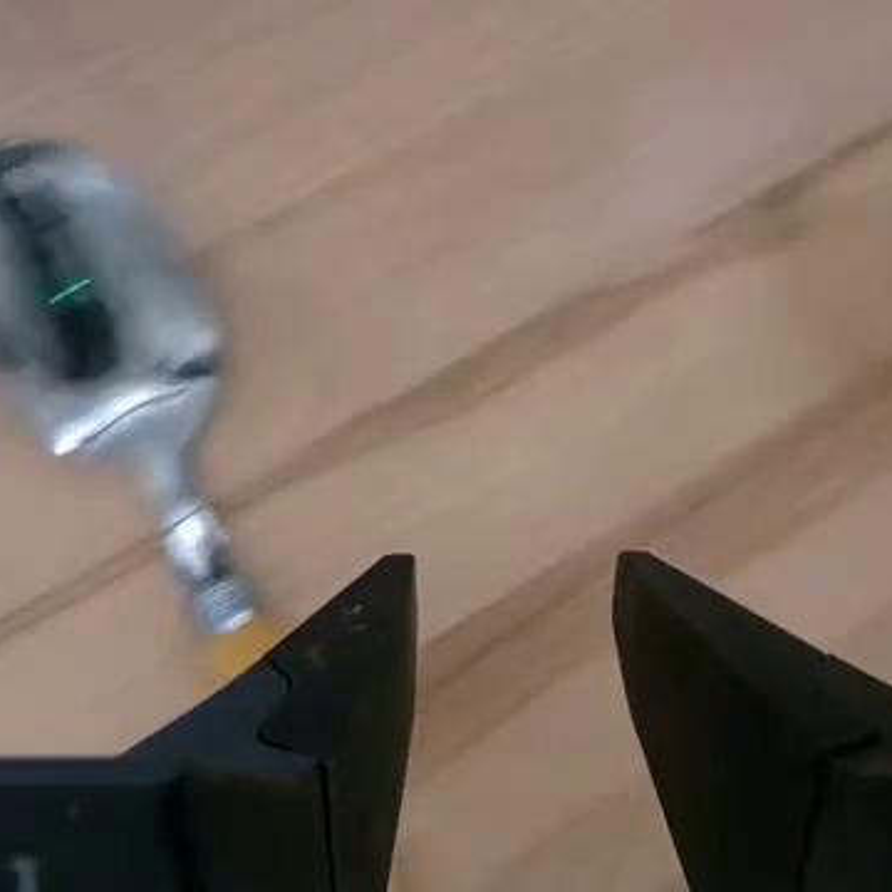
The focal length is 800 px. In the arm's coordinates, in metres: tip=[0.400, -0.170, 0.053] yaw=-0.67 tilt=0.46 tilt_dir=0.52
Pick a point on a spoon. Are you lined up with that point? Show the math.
Spoon: pixel (87, 298)
Going straight down, the gripper lands at: (437, 568)
Error right in the picture ≈ -0.068 m
Error up in the picture ≈ 0.052 m
Picture right, in the arm's axes = (cos(yaw), sin(yaw)) = (cos(-0.67), sin(-0.67)) = (0.784, -0.621)
Picture up, in the arm's axes = (-sin(yaw), cos(yaw)) = (0.621, 0.784)
Move = error right · picture right + error up · picture up = -0.068 · (0.784, -0.621) + 0.052 · (0.621, 0.784) = (-0.021, 0.083) m
New position = tip + move = (0.400, -0.170) + (-0.021, 0.083) = (0.379, -0.087) m
Length of the move = √((-0.021)² + 0.083²) = 0.086 m
Lined up (within 0.02 m)? 0.086 ≥ 0.02, so no
